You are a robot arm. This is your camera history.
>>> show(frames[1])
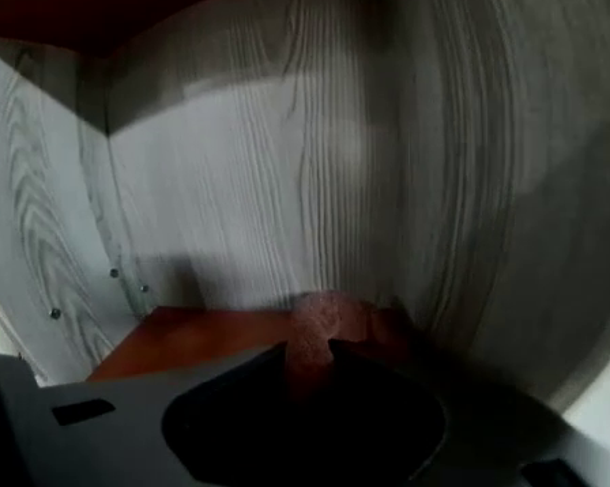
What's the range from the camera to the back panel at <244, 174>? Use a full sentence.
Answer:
Seen from the camera, the back panel at <244, 174> lies at a depth of 14.0cm.
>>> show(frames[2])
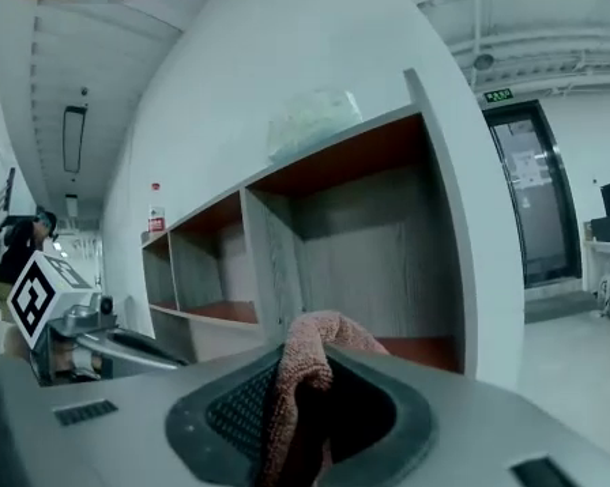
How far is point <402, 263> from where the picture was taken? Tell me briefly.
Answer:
The camera sees point <402, 263> at a depth of 29.9cm.
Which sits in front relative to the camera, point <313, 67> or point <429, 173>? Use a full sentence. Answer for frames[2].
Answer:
Of point <313, 67> and point <429, 173>, the one in front from the camera's view is point <429, 173>.
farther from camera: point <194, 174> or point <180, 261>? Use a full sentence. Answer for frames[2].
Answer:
Between point <194, 174> and point <180, 261>, the one lying at greater depth is point <194, 174>.
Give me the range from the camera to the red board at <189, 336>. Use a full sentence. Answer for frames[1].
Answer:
From the lens, the red board at <189, 336> is about 14.1cm away.
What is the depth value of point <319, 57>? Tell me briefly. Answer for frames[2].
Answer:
From the lens, point <319, 57> is about 37.0cm away.
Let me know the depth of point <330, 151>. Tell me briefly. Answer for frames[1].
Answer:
The image puts point <330, 151> at a depth of 12.9cm.
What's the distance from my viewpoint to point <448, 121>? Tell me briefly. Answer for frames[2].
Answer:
The image puts point <448, 121> at a depth of 25.0cm.
